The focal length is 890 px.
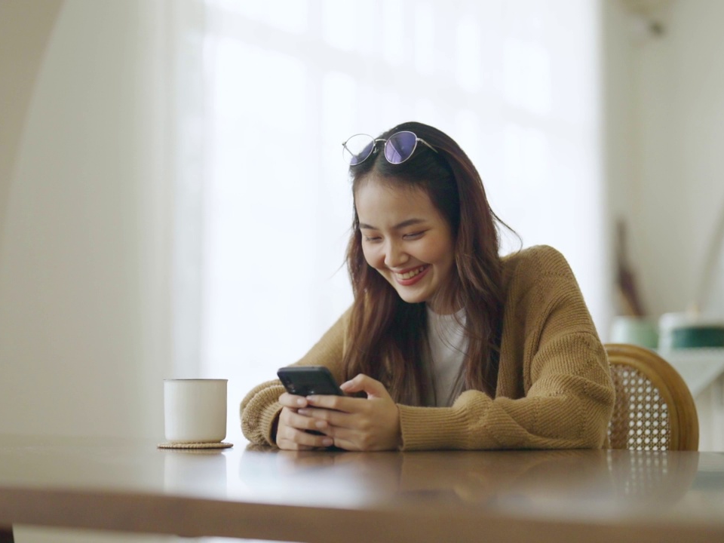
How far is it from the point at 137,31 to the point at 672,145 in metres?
3.96

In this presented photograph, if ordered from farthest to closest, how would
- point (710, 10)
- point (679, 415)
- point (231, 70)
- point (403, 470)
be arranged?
point (710, 10) > point (231, 70) > point (679, 415) > point (403, 470)

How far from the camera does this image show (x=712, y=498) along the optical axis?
1.94 ft

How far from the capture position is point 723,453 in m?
1.09

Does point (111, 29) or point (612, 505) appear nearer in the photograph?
point (612, 505)

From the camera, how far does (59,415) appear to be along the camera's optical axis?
246 centimetres

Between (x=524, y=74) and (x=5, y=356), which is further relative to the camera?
(x=524, y=74)

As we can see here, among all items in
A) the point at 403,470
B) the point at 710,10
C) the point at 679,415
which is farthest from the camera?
the point at 710,10

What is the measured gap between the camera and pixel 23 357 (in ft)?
7.81

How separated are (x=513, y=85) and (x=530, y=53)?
27 cm

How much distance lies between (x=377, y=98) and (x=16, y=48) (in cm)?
157

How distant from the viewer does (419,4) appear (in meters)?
3.88

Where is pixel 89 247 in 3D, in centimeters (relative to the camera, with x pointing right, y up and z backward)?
(-79, 7, -258)

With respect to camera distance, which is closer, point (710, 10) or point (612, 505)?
point (612, 505)

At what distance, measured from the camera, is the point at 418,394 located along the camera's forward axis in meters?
1.59

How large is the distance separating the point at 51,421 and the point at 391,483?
6.46ft

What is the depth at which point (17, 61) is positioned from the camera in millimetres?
2276

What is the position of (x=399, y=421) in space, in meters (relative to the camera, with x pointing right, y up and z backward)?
(0.05, -0.19, -1.13)

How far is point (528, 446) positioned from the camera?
1.15 meters

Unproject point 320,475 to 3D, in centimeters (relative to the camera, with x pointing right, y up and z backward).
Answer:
(-4, -17, -76)

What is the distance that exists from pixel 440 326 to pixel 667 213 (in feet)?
14.5

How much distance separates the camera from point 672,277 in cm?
567

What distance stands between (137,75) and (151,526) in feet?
7.55
